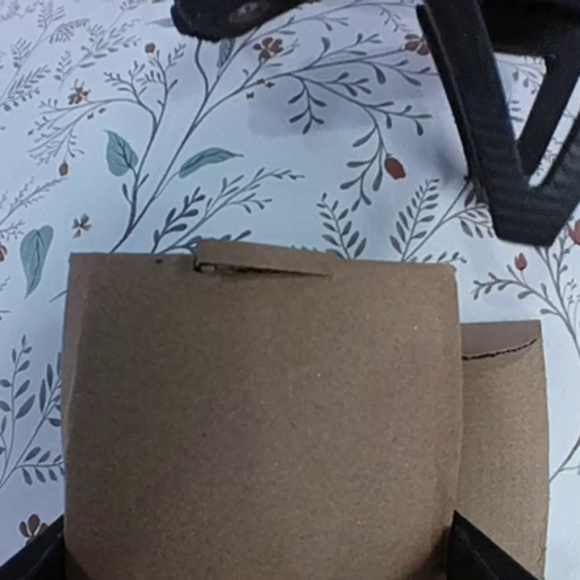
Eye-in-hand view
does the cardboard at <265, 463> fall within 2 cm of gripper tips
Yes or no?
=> no
